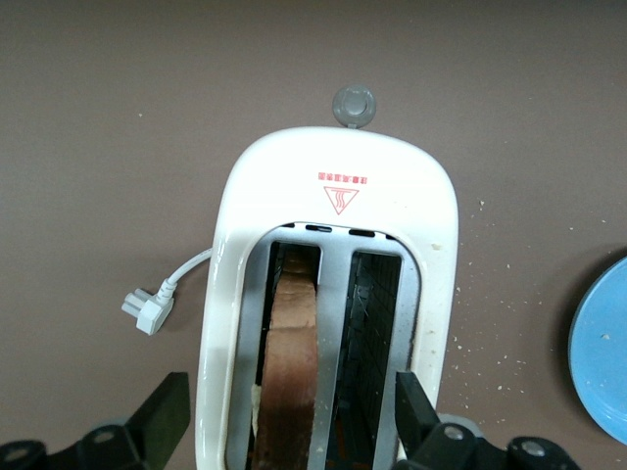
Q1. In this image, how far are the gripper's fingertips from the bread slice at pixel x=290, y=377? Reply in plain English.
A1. From the end effector fingertips to the bread slice at pixel x=290, y=377 it is 41 millimetres.

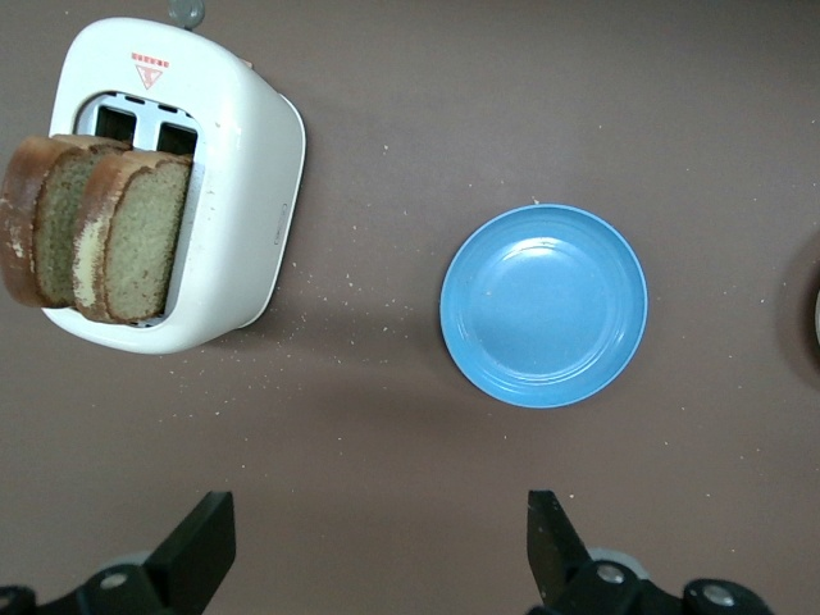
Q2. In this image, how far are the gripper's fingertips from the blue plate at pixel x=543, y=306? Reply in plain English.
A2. From the end effector fingertips to the blue plate at pixel x=543, y=306 it is 364 millimetres.

